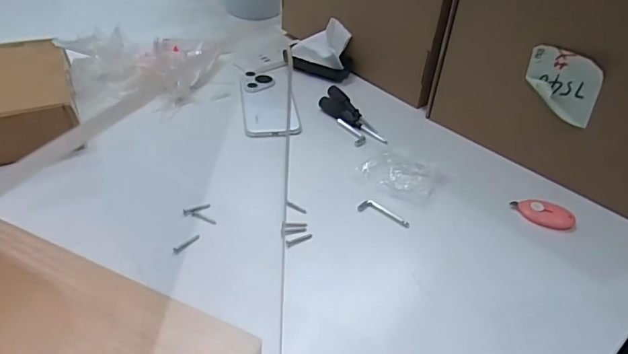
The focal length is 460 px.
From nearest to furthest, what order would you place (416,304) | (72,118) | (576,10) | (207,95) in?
(416,304), (576,10), (72,118), (207,95)

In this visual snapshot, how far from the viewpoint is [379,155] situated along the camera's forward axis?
56.5cm

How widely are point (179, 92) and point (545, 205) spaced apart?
477 mm

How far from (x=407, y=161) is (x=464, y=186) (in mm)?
71

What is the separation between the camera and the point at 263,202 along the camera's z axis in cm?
48.3

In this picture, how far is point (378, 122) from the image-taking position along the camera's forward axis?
2.051 feet

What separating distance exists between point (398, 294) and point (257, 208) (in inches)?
6.52

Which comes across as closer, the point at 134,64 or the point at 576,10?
the point at 576,10

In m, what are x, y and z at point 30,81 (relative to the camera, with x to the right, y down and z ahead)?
(-0.338, -0.114, 0.546)

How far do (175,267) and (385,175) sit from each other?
0.254 metres

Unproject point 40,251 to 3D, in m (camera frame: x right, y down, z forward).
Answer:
(-0.130, 0.035, 0.218)

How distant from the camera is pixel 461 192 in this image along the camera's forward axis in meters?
0.526

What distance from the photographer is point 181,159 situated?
1.724 feet

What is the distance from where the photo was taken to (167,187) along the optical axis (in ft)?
1.591

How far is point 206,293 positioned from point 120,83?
1.235 ft

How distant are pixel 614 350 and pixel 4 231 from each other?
435 millimetres

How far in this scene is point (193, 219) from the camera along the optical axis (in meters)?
0.455

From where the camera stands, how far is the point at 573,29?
47.9 centimetres

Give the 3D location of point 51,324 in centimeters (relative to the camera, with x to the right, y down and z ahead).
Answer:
(-11.0, 6.2, 19.3)

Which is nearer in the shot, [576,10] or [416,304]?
[416,304]

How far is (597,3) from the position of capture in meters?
0.451

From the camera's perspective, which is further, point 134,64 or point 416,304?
point 134,64

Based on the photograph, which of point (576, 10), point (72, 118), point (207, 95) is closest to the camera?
point (576, 10)
